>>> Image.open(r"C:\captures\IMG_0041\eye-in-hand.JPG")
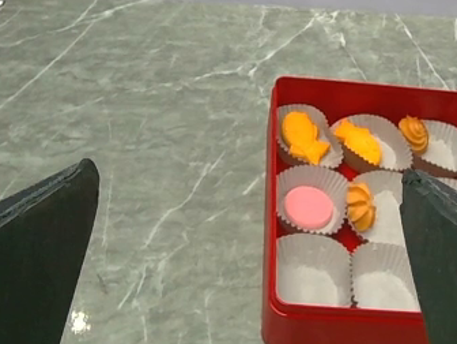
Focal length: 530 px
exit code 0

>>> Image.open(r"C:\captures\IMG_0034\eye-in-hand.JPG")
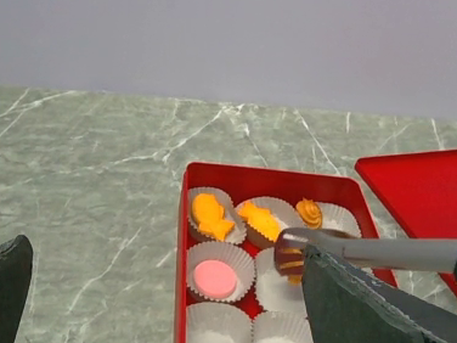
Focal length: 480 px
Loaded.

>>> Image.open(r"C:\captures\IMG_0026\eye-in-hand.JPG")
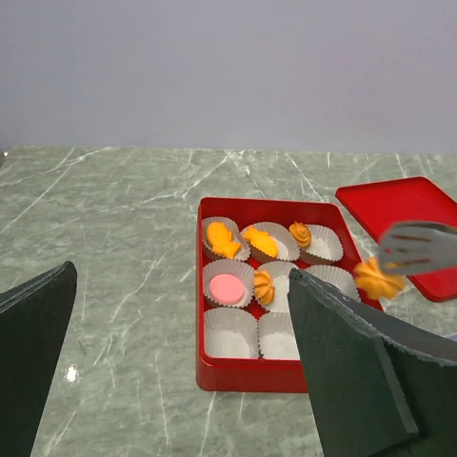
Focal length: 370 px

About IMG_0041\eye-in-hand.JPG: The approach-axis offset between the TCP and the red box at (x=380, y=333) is 1.5 in.
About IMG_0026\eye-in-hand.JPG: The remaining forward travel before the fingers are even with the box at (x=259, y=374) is 1.6 in.
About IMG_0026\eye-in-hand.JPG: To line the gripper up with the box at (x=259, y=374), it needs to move 2.6 in to the right.
